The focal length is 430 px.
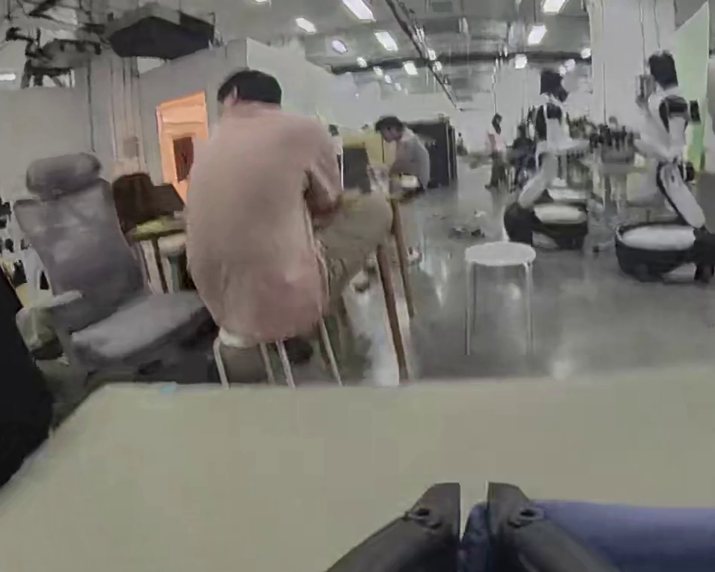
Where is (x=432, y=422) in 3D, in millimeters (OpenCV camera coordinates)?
(116, 223, 664)

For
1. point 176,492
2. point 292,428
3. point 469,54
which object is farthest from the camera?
point 469,54

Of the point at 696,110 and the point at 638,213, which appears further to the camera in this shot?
the point at 638,213

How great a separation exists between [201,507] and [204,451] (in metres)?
0.14

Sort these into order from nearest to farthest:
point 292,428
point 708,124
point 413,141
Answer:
point 292,428, point 708,124, point 413,141

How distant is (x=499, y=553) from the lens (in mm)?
77

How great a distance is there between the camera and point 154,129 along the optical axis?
638.3cm

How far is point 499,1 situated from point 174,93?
5261 millimetres

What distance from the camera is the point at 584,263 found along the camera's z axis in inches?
111.50

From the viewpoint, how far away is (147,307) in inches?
65.31

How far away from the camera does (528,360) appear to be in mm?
1759

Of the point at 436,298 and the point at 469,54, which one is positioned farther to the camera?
the point at 469,54

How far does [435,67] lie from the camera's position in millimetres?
6147

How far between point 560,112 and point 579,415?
3.04 m

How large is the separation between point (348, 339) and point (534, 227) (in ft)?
7.01

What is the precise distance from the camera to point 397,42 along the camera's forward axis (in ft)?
20.74

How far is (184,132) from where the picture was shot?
20.699 ft

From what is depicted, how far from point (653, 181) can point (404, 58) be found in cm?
505.1

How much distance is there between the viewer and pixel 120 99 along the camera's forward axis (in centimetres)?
588.4

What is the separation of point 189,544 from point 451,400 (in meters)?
0.48

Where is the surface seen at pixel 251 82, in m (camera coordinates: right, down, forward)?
(-0.355, -0.616, 1.224)

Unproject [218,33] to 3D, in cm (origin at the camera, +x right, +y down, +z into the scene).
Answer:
(-245.8, -398.2, 603.1)

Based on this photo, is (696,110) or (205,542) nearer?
(205,542)
